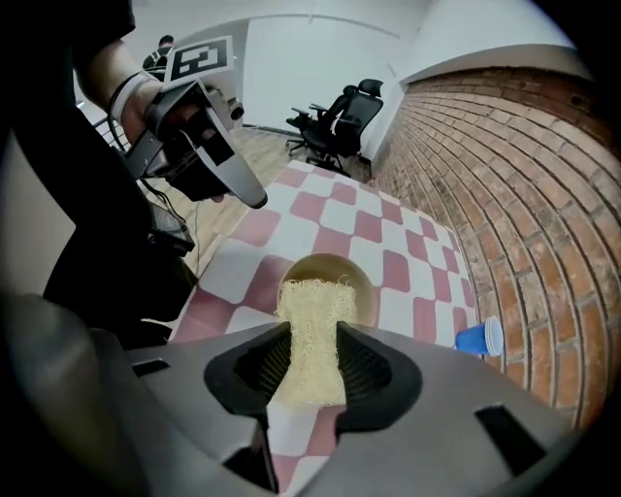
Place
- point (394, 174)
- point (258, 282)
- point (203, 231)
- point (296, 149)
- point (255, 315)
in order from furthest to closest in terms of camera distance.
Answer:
point (296, 149), point (394, 174), point (203, 231), point (258, 282), point (255, 315)

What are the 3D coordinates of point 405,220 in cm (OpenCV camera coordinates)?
(24.9, -8.0, 35.7)

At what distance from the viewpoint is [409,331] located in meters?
0.20

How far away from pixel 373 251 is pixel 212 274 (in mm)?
283

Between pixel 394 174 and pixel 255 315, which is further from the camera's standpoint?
pixel 394 174

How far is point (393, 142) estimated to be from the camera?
139.7 cm

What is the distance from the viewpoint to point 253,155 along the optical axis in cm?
171.2

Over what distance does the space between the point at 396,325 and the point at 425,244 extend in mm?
243

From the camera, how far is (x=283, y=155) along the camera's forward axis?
1825 mm

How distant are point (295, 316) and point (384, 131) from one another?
291.5 cm

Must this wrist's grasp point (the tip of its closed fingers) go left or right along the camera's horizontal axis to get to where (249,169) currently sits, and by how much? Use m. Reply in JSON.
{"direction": "left", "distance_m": 0.052}

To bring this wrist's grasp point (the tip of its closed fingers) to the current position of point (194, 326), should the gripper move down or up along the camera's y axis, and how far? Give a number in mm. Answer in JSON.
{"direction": "down", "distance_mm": 50}

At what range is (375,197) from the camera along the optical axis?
38.1cm

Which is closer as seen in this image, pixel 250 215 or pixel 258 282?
pixel 258 282

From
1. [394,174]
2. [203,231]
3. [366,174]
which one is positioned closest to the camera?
[203,231]

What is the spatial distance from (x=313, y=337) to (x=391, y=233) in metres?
0.30

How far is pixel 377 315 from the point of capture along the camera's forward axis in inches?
8.26

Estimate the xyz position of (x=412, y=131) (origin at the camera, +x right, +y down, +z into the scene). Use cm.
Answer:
(88.2, -105.7, 93.3)

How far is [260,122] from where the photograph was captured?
2197 mm

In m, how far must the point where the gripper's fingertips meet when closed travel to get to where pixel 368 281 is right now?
0.11

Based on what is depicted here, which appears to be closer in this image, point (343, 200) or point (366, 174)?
point (343, 200)

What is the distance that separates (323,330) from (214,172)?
0.17 m

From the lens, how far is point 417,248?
0.31 metres

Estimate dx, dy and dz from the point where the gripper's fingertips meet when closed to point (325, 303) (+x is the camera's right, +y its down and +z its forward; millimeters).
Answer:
(17, -7, 16)

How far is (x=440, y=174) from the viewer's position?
1.807 feet

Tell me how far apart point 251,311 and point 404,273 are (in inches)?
11.04

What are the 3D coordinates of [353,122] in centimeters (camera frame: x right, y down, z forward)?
(37.8, -120.9, 109.8)
